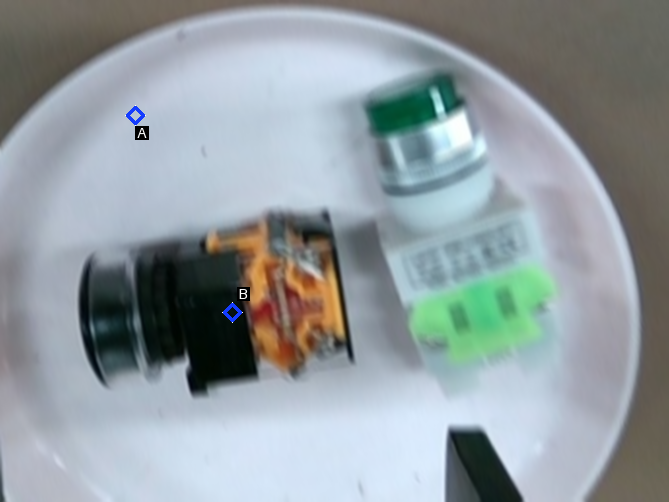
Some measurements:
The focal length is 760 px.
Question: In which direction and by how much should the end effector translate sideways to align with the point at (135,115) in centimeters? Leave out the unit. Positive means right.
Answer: -2.8

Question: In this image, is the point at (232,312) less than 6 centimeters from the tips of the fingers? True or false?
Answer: True

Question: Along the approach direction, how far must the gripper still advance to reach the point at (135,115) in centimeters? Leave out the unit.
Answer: 4.4

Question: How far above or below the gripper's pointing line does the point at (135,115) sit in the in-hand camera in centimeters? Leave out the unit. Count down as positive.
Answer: -7.2

